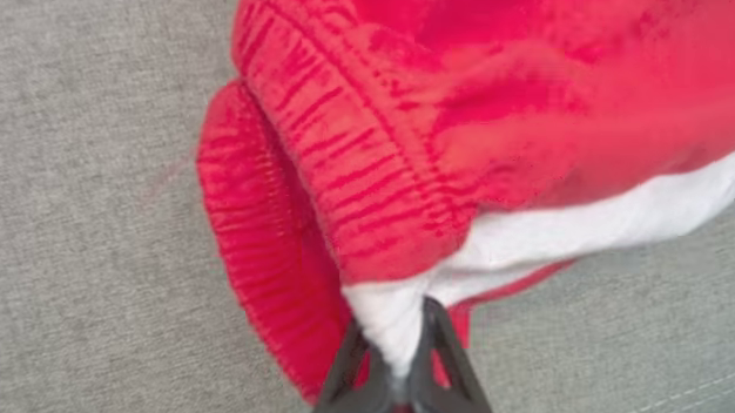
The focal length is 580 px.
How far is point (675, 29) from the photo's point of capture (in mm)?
176

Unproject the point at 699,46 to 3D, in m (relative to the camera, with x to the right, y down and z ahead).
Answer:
(0.104, -0.051, 0.177)

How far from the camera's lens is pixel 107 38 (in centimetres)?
18.0

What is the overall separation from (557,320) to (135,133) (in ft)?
0.47

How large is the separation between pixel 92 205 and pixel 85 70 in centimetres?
4.0

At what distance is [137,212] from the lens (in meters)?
0.17

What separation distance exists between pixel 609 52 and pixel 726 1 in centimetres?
5.3

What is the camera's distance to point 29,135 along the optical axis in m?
0.17

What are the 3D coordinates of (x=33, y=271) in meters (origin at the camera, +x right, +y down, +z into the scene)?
(-0.091, 0.018, 0.163)

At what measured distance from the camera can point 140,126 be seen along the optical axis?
0.573 feet

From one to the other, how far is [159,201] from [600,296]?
0.466 ft

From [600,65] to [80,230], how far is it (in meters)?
0.15

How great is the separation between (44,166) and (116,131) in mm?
22

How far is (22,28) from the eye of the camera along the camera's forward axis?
0.18m

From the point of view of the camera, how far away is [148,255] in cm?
16.8

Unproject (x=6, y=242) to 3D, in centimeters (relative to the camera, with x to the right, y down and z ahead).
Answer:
(-9.8, 1.0, 16.3)

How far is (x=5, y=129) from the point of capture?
0.557 ft

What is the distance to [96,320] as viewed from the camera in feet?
0.53
